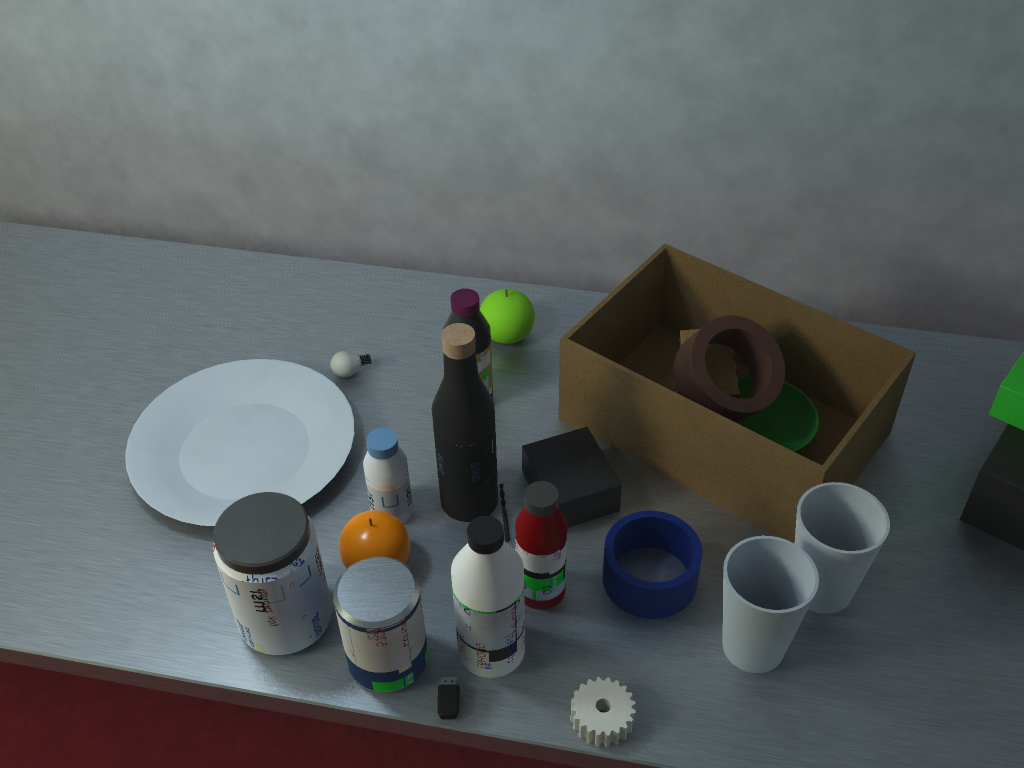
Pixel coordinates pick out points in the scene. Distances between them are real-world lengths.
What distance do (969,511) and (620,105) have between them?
2.161 ft

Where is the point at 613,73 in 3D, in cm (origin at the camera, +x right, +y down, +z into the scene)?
(12.7, -38.8, 142.4)

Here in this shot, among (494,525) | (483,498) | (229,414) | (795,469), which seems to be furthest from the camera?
(229,414)

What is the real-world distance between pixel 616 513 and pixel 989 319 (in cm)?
71.8

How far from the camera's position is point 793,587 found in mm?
1012

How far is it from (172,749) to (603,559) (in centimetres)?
86.9

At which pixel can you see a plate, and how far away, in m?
[238,438], 1.243 m

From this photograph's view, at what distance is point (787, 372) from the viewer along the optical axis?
1274 mm

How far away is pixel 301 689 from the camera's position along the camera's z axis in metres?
1.028

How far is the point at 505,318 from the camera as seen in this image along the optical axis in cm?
130.6

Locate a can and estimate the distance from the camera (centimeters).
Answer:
(381,623), 94.9 centimeters

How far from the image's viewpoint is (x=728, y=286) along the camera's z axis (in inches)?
49.41

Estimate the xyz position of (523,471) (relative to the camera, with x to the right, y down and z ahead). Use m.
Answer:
(0.012, 0.092, 1.201)

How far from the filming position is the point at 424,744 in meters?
1.638

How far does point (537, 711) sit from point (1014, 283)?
92.8 cm

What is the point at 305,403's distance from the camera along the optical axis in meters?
1.271

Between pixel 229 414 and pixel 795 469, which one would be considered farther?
pixel 229 414

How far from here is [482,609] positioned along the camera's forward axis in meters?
0.957

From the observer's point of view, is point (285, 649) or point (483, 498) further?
point (483, 498)
